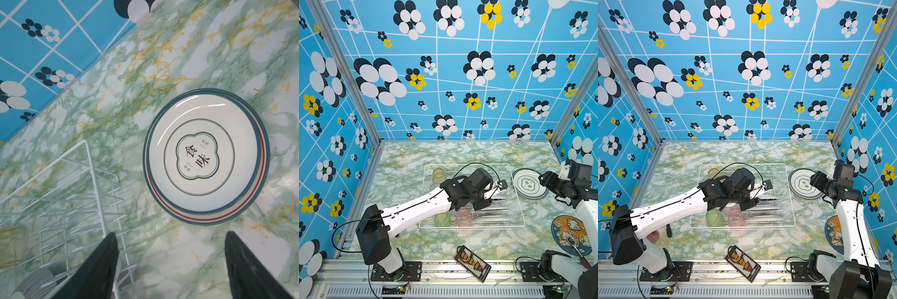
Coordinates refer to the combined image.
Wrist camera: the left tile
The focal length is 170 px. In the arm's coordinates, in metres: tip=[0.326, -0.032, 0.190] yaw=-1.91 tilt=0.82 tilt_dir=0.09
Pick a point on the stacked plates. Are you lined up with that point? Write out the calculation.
Stacked plates: at (205, 155)
Going straight down, the gripper lands at: (214, 212)
Error right in the picture ≈ -0.011 m
Error up in the picture ≈ 0.078 m
Picture right, in the arm's axes = (cos(yaw), sin(yaw)) = (cos(-1.91), sin(-1.91)) = (-0.333, -0.943)
Picture up, in the arm's axes = (-sin(yaw), cos(yaw)) = (0.943, -0.333)
Move = error right · picture right + error up · picture up = -0.011 · (-0.333, -0.943) + 0.078 · (0.943, -0.333) = (0.077, -0.016) m
Goal = tip + move = (0.326, -0.032) + (0.077, -0.016) = (0.403, -0.048) m
Distance to move = √(0.077² + (-0.016)²) = 0.079 m
Lined up (within 0.02 m)? 0.079 ≥ 0.02, so no
